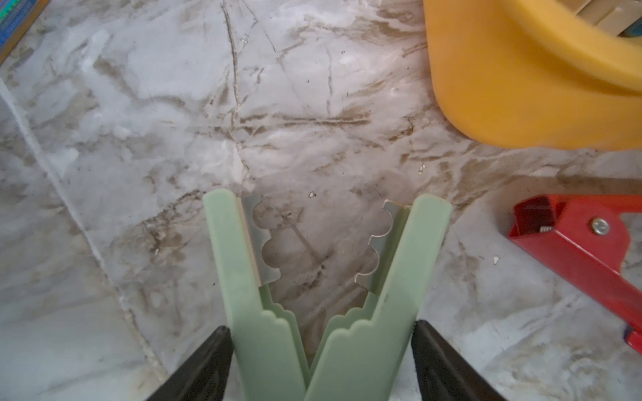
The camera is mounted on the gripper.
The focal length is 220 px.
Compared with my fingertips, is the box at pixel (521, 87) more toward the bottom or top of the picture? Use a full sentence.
The box at pixel (521, 87) is nearer the top of the picture than the fingertips.
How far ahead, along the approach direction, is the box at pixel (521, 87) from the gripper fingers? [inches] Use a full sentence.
Looking down the gripper's axis, the fingertips are behind the box at pixel (521, 87) by 1.0 in.
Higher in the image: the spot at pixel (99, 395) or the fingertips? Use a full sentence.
The fingertips are higher in the image.
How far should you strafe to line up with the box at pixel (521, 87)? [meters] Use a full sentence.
Lining my fingers up with the box at pixel (521, 87) takes a sideways move of 0.071 m right.
